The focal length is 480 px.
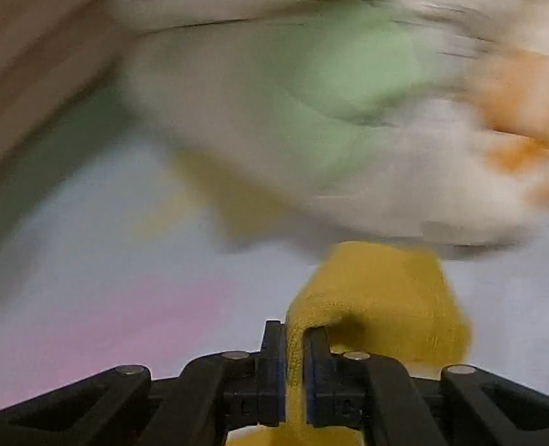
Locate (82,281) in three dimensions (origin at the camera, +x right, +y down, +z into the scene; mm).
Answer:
(-198, 59, 472)

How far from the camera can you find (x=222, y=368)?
0.095 metres

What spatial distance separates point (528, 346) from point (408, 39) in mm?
161

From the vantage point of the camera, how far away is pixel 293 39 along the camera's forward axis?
25.1 cm

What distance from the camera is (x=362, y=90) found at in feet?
0.764

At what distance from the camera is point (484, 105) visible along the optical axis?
0.246m

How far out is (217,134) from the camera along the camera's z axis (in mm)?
325

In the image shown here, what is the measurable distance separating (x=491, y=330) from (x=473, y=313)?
0.050 feet

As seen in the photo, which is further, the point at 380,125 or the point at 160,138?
the point at 160,138

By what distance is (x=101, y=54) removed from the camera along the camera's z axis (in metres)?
0.901

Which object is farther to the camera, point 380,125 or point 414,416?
point 380,125

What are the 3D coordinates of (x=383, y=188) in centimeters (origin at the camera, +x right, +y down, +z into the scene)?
(5.6, -1.8, 24.8)

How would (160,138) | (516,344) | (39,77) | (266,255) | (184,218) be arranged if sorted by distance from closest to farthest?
(516,344)
(266,255)
(184,218)
(160,138)
(39,77)

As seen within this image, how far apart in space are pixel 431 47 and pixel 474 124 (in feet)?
0.160

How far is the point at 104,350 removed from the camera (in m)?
0.375

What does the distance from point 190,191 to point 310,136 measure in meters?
0.238

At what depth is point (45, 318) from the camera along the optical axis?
46.6 centimetres

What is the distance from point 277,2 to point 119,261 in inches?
11.77

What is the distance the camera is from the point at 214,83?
12.29 inches

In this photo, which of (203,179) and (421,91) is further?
(203,179)

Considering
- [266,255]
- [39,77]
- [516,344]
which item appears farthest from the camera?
[39,77]

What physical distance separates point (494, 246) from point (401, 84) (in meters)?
0.102

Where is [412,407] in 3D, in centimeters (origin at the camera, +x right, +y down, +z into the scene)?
(2.3, 3.1, 7.6)
